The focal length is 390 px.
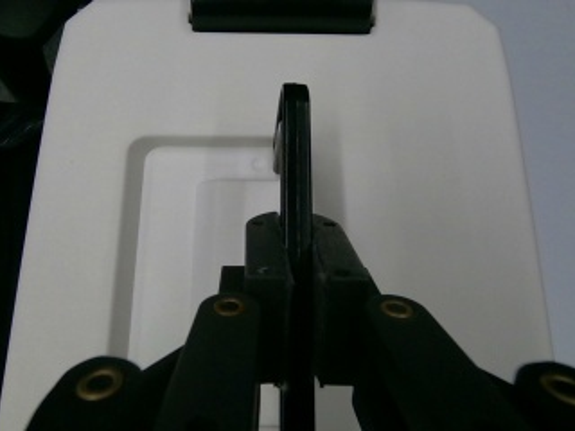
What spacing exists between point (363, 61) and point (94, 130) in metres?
0.113

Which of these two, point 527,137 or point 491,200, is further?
point 527,137

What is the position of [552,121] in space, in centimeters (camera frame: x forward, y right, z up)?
(36.4, 23.1, 8.3)

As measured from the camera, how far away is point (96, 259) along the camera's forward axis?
0.417ft

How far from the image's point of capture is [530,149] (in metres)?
0.355

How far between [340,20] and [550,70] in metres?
0.307

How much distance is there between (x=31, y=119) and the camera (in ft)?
1.353

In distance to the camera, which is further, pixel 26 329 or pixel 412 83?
pixel 412 83

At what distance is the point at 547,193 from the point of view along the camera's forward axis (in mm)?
345

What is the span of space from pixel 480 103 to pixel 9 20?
391 mm

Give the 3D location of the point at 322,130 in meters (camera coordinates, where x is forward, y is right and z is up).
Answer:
(0.155, 0.013, 0.033)

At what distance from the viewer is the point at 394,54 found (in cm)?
16.9

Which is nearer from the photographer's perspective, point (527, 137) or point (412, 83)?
point (412, 83)

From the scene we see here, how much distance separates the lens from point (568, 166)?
35.3 cm

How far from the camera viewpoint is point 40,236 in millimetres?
130

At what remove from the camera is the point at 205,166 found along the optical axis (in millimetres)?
145
